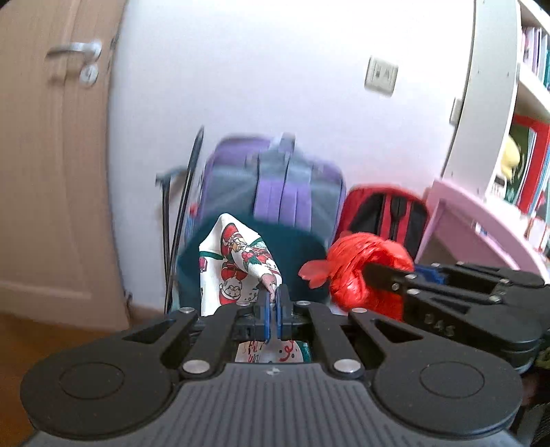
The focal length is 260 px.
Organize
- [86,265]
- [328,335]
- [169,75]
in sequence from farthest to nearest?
[86,265] > [169,75] > [328,335]

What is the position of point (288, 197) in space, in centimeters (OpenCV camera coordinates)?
(3.2, -5.8, 49.1)

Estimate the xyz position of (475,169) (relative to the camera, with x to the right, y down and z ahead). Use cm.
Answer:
(52.8, -15.0, 50.2)

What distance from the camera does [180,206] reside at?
65.8 centimetres

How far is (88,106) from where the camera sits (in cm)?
45.3

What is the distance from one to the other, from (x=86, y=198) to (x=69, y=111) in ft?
0.795

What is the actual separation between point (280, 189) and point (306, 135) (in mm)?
219

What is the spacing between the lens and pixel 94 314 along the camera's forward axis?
76.9 centimetres

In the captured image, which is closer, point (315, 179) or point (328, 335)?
point (328, 335)

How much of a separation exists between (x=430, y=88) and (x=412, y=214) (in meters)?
0.367

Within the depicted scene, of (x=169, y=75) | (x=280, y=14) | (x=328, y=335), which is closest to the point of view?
(x=328, y=335)

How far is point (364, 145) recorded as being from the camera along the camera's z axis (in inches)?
24.68

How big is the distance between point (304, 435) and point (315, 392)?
0.044ft

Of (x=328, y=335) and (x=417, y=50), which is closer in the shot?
(x=328, y=335)

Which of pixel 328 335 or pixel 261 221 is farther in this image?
pixel 261 221

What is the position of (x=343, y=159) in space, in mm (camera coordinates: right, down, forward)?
(188, -180, 647)

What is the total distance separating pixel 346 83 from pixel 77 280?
1.016m

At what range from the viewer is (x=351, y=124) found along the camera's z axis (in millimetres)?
602

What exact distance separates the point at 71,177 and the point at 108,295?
1.411 ft

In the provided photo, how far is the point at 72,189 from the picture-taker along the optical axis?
541 mm

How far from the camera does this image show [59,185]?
0.522m

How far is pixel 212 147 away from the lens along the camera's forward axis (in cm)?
63.1

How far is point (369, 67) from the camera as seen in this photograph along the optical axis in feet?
1.725
